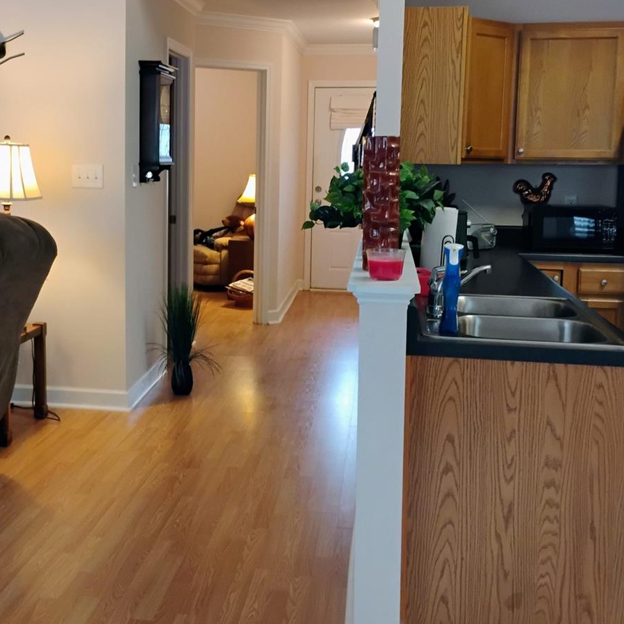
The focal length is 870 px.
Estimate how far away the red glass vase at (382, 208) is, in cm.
253.2
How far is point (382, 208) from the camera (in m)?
2.479
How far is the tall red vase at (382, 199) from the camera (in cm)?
253.2
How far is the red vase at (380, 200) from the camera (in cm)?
253.2
